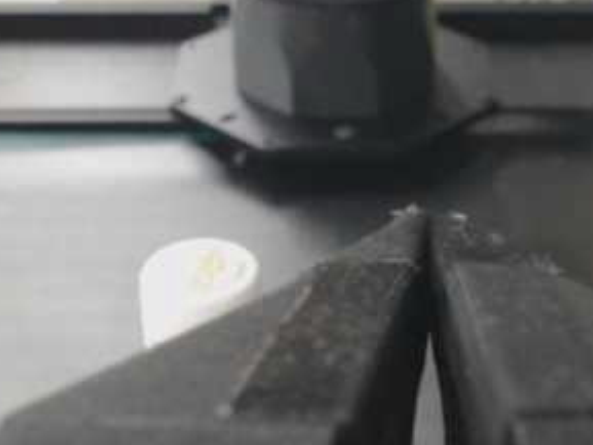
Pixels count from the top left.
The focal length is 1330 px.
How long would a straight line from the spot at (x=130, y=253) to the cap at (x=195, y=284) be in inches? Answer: roughly 14.8 in
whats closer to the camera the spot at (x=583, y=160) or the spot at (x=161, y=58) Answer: the spot at (x=583, y=160)
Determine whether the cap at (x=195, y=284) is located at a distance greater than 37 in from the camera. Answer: no
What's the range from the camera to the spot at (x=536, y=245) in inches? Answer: roughly 29.1 in
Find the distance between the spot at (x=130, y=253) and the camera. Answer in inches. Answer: roughly 29.6 in
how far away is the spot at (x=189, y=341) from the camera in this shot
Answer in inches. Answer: roughly 4.2 in
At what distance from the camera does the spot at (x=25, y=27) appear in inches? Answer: roughly 40.7 in
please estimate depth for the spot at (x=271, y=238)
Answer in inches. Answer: roughly 29.9 in
